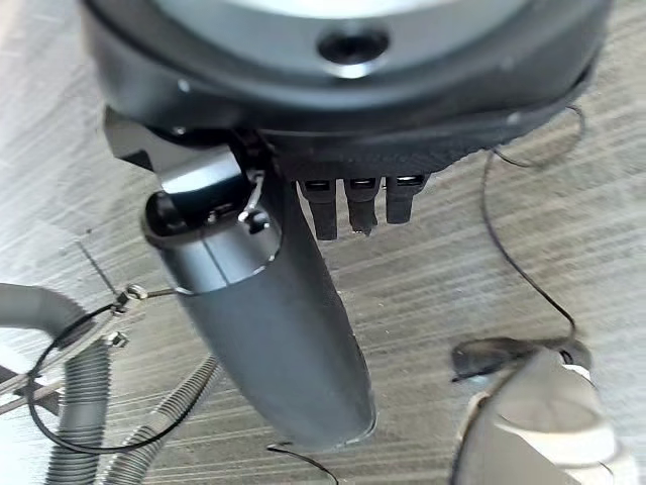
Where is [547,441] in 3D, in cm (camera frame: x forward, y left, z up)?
(23.2, -17.2, -14.3)

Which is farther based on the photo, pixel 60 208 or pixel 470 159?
pixel 60 208

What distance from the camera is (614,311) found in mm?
485

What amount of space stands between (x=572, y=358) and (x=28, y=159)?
165.6 centimetres

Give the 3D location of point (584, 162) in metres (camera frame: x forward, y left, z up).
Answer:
(0.508, -0.438, 0.153)

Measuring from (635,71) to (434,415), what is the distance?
0.686 metres

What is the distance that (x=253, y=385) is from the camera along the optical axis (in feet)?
0.274

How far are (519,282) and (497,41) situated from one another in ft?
1.918

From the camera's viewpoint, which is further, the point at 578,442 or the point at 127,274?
the point at 127,274

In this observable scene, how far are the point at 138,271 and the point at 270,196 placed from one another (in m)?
0.938

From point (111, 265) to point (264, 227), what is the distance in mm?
1029

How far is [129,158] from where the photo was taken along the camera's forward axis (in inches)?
2.53

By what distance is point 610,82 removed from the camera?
50.1 cm

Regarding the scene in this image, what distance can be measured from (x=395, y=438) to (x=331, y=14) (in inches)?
27.63

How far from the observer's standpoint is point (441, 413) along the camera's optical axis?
1.877 feet

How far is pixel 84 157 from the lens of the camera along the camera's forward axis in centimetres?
98.5

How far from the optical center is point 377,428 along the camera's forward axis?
61.8 cm

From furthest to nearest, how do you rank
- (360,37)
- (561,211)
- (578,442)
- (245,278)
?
(561,211) > (578,442) > (245,278) > (360,37)

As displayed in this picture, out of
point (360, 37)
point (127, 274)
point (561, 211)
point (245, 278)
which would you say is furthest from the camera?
point (127, 274)

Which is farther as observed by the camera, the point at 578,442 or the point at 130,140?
the point at 578,442

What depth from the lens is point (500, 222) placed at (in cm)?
54.7

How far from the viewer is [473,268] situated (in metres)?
0.558

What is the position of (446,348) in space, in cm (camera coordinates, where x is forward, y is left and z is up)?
(57.1, -23.2, -17.6)
